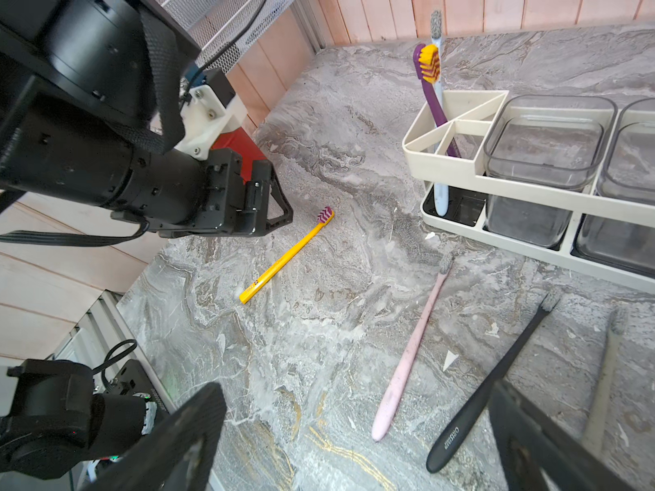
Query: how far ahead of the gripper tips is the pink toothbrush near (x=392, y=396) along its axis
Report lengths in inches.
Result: 4 in
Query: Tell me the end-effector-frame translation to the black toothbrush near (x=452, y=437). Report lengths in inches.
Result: right by 3 in, down by 6 in, forward by 3 in
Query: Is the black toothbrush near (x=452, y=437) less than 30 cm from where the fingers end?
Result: yes
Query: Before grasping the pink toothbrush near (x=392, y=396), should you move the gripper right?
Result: yes
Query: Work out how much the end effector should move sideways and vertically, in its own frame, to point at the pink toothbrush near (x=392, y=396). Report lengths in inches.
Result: right by 1 in, down by 6 in
